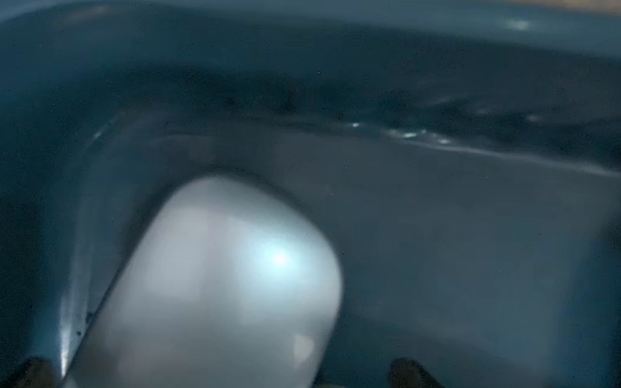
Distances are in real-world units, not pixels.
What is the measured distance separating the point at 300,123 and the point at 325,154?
11 mm

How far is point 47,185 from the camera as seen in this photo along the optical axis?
0.332 feet

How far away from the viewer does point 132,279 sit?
0.098m

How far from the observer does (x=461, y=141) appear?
12.7cm

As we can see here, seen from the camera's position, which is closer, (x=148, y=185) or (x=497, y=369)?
(x=148, y=185)

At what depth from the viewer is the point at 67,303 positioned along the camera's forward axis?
11.5 centimetres

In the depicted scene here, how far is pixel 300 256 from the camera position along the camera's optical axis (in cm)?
10.6

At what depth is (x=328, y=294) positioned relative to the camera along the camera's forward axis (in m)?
0.111

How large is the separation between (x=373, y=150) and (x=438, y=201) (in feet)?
0.077

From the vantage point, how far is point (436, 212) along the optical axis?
131 mm

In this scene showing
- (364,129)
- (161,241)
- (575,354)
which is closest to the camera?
(161,241)

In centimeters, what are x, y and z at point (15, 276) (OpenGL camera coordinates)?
(-8.1, -2.2, -9.9)

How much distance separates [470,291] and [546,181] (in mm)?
37

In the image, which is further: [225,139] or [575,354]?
[575,354]

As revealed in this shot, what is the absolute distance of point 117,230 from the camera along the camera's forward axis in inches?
4.55

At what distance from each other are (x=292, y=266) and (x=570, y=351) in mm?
91

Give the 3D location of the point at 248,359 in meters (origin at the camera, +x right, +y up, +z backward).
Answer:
(-0.016, -0.038, -0.103)

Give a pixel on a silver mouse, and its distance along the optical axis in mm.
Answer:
(199, 299), 99 mm
